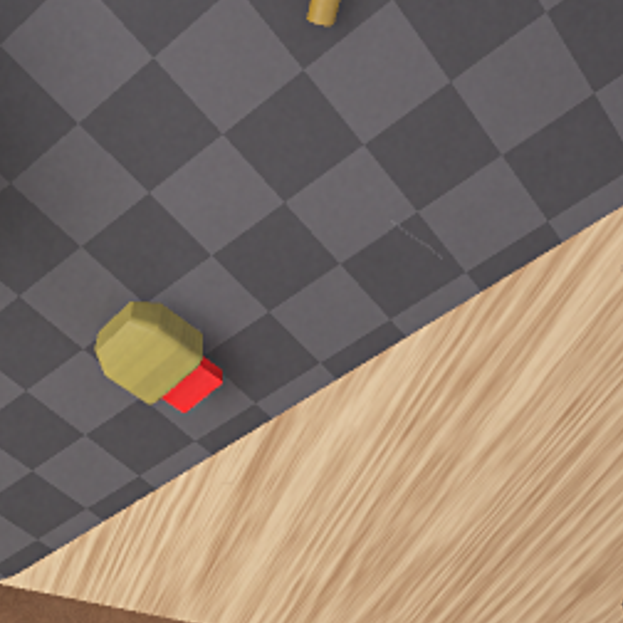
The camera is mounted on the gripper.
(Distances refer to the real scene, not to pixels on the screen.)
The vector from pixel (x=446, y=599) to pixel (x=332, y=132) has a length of 17.8cm.
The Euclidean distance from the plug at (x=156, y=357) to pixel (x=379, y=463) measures 8.2cm.
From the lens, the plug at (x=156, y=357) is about 18.6cm away.
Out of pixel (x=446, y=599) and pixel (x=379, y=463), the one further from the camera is pixel (x=446, y=599).
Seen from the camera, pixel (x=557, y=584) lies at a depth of 27.7cm.
